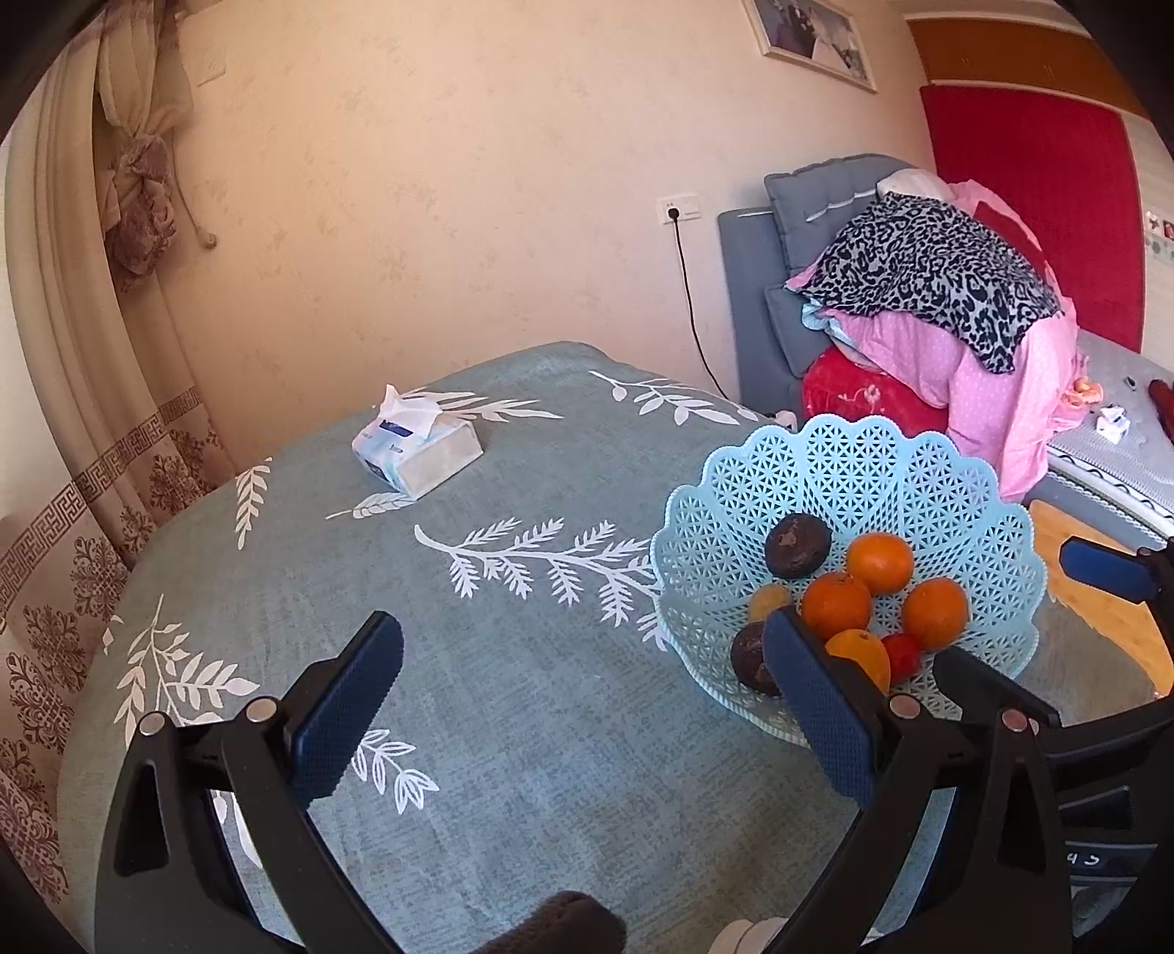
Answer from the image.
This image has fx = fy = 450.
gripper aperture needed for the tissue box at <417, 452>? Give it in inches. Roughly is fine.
I'd say 4 in.
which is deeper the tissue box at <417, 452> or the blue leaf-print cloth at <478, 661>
The tissue box, it's more distant.
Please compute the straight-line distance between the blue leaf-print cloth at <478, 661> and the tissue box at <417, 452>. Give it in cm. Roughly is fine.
About 22 cm, straight-line.
